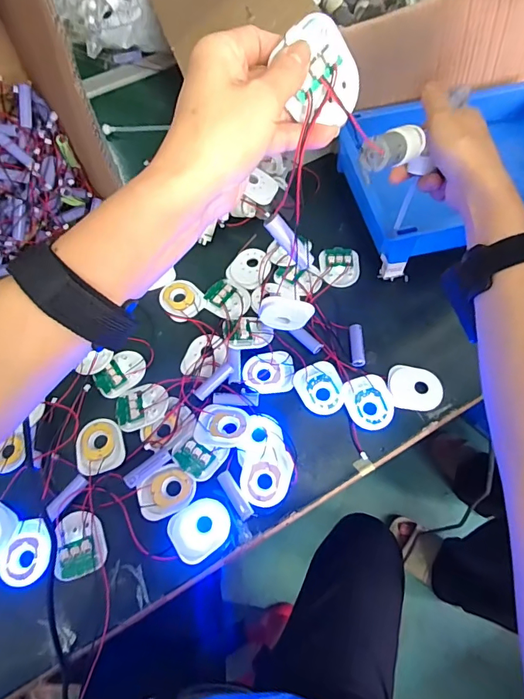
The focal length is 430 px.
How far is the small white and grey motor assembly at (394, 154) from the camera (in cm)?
32.8
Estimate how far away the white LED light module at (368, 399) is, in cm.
46.2
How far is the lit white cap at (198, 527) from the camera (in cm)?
41.3
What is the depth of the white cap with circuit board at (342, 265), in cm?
54.8
